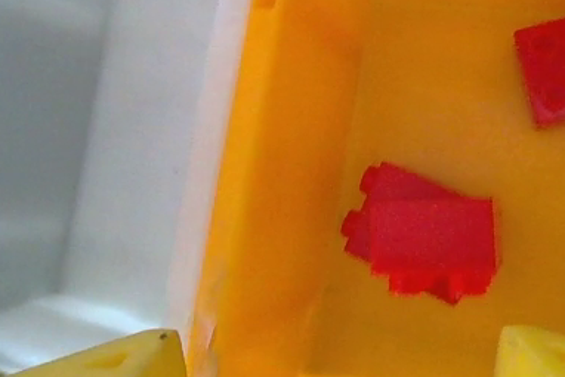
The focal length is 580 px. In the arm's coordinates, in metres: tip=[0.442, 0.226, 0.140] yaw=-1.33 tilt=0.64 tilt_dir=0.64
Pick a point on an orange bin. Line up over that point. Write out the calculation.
Orange bin: at (292, 79)
Spot straight below the gripper: (404, 301)
Gap right in the picture ≈ -0.029 m
Gap up in the picture ≈ 0.061 m
Picture right, in the arm's axes = (cos(yaw), sin(yaw)) = (cos(-1.33), sin(-1.33)) = (0.238, -0.971)
Picture up, in the arm's axes = (-sin(yaw), cos(yaw)) = (0.971, 0.238)
Move = gap right × picture right + gap up × picture up = -0.029 × (0.238, -0.971) + 0.061 × (0.971, 0.238) = (0.052, 0.043) m
New position = tip + move = (0.442, 0.226) + (0.052, 0.043) = (0.494, 0.269) m
Distance to move = √(0.052² + 0.043²) = 0.067 m
Already lined up (within 0.02 m)? 0.067 ≥ 0.02, so no
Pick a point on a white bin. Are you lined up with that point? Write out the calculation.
White bin: at (11, 79)
Spot straight below the gripper: (404, 301)
Gap right in the picture ≈ -0.145 m
Gap up in the picture ≈ 0.074 m
Picture right, in the arm's axes = (cos(yaw), sin(yaw)) = (cos(-1.33), sin(-1.33)) = (0.238, -0.971)
Picture up, in the arm's axes = (-sin(yaw), cos(yaw)) = (0.971, 0.238)
Move = gap right × picture right + gap up × picture up = -0.145 × (0.238, -0.971) + 0.074 × (0.971, 0.238) = (0.037, 0.158) m
New position = tip + move = (0.442, 0.226) + (0.037, 0.158) = (0.479, 0.384) m
Distance to move = √(0.037² + 0.158²) = 0.162 m
Lined up (within 0.02 m)? 0.162 ≥ 0.02, so no
